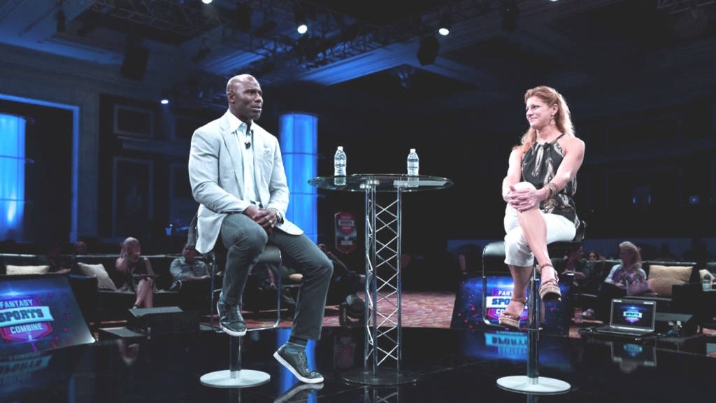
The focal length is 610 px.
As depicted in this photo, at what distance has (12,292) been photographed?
4203 mm

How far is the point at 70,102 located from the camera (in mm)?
10930

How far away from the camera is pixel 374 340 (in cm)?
288

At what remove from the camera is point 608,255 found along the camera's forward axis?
38.9ft

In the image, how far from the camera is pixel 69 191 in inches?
448

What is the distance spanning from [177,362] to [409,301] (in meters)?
7.20

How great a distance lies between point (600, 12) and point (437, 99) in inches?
212

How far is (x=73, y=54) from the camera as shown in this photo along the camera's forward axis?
417 inches

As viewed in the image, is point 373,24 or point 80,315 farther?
point 373,24

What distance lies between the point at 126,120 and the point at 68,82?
3.86ft

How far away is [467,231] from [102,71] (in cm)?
862

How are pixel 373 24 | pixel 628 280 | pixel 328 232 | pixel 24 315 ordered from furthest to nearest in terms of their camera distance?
pixel 328 232 > pixel 373 24 > pixel 628 280 > pixel 24 315

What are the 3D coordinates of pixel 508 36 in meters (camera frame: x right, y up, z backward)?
(2.44, 2.68, -9.94)

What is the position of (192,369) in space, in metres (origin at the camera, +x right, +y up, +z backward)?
(-0.83, -0.84, -3.06)

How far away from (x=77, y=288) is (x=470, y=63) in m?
7.87

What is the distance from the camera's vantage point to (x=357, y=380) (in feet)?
9.16

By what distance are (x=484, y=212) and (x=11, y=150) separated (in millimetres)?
9655

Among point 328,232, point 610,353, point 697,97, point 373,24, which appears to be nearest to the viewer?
point 610,353

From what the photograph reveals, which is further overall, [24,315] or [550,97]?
[24,315]

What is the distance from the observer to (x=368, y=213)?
308 cm

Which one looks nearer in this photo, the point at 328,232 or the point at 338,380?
the point at 338,380

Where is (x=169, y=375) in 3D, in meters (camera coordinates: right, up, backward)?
(-0.90, -0.83, -2.92)

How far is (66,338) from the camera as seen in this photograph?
4.31m
